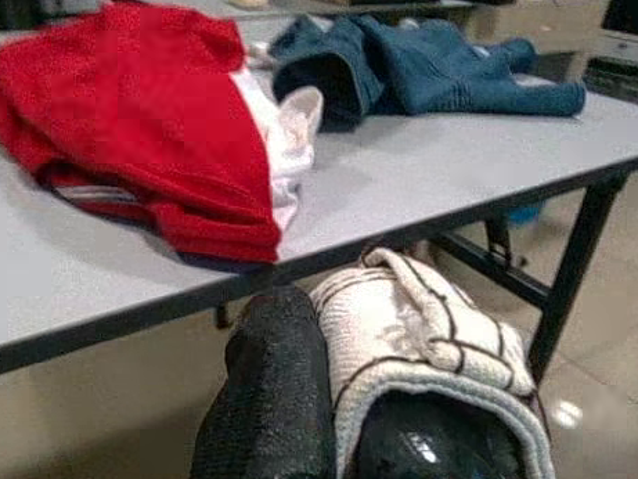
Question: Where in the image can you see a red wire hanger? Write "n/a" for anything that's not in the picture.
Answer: n/a

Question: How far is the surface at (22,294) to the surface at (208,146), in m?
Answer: 0.132 meters

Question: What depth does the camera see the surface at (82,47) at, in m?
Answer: 0.438 meters

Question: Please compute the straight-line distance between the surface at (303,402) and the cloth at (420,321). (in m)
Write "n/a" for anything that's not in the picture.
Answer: 0.020 meters

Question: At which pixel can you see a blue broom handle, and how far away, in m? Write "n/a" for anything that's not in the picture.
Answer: n/a

